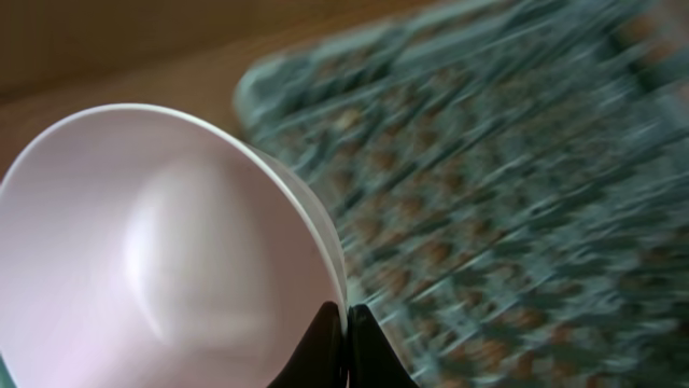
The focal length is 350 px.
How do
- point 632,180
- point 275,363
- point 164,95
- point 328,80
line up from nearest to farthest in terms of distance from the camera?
1. point 275,363
2. point 328,80
3. point 164,95
4. point 632,180

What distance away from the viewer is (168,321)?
0.130 meters

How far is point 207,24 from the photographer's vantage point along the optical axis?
0.337 meters

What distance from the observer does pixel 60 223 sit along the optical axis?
4.79 inches

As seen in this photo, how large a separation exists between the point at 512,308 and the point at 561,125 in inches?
8.70

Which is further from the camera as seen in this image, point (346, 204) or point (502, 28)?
point (502, 28)

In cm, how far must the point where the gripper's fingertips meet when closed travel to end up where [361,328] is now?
2.0

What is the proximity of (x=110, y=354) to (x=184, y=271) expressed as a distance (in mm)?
37

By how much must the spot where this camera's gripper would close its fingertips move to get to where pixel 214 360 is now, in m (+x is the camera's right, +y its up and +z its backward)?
(-0.047, -0.027, -0.031)

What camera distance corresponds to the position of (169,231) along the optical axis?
131mm

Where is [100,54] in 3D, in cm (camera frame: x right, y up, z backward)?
(-22.0, 12.6, -31.1)

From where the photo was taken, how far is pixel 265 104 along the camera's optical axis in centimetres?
26.0

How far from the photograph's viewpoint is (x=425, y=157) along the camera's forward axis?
354mm

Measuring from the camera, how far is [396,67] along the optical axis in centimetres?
34.5

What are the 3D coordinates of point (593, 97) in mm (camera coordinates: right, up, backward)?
(301, 118, -420)

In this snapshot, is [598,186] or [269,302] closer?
[269,302]

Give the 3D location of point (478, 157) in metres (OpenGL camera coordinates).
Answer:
(0.140, 0.039, -0.368)

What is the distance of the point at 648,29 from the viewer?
421 mm

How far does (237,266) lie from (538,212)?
0.341 m

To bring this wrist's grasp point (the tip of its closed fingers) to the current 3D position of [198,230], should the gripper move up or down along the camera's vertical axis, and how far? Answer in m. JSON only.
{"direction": "up", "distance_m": 0.021}

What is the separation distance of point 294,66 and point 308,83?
34 mm

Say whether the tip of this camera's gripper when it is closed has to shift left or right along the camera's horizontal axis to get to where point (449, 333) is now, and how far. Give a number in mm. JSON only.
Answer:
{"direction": "right", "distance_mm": 94}

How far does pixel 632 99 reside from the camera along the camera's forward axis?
0.430 meters

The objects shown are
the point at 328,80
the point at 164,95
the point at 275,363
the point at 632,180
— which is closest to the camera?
the point at 275,363

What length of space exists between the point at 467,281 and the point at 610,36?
379 mm

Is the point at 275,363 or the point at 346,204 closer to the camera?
the point at 275,363
